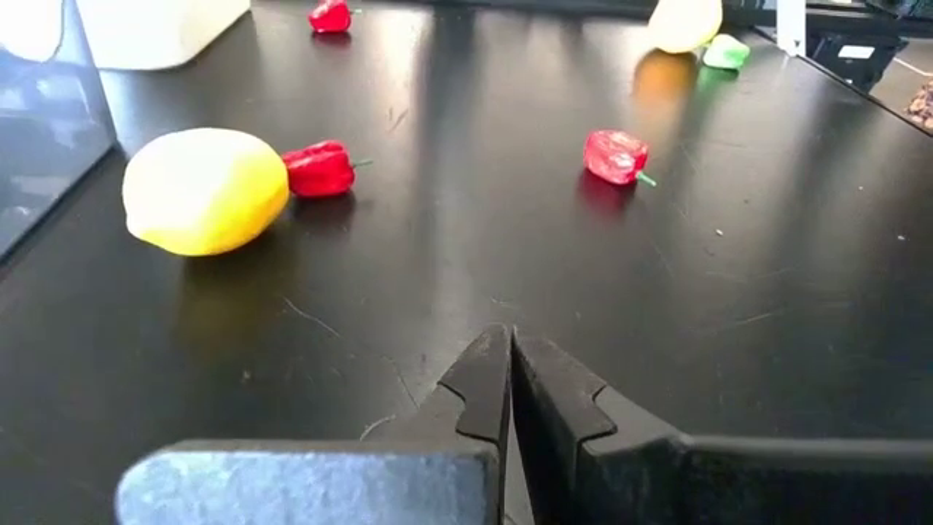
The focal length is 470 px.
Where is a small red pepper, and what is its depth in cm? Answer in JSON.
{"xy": [614, 152], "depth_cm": 26.8}
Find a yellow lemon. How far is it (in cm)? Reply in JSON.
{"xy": [206, 180], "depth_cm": 17.5}
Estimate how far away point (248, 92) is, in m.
0.322
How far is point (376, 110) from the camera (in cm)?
32.0
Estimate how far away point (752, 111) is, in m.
0.381
